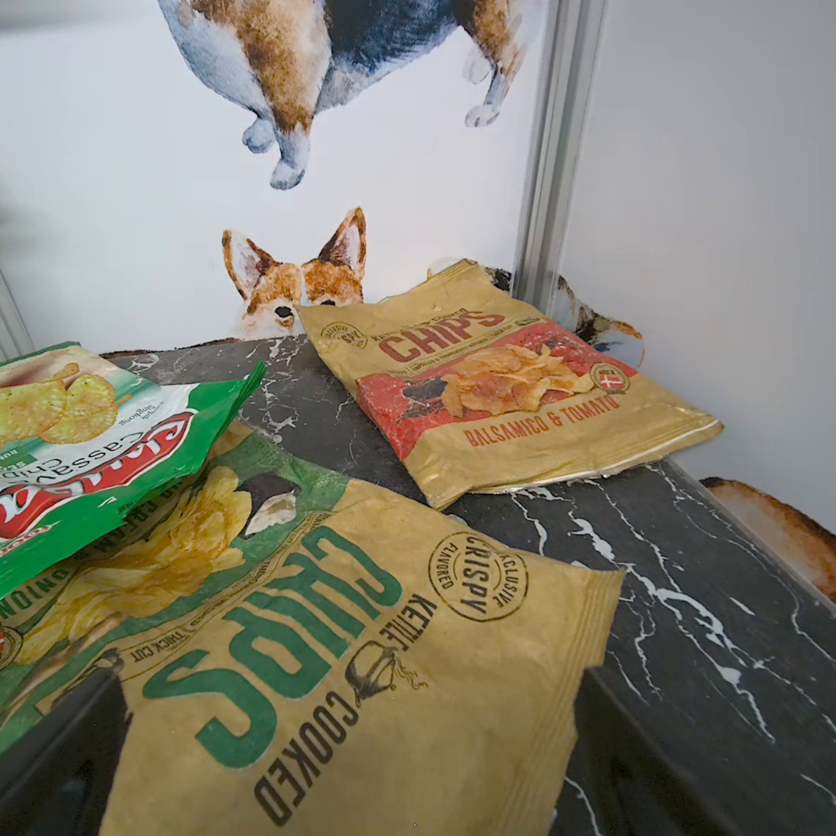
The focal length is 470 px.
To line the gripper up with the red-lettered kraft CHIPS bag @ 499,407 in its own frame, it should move 10 centimetres right and 5 centimetres down.
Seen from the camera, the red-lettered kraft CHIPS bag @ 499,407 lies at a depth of 33 centimetres.
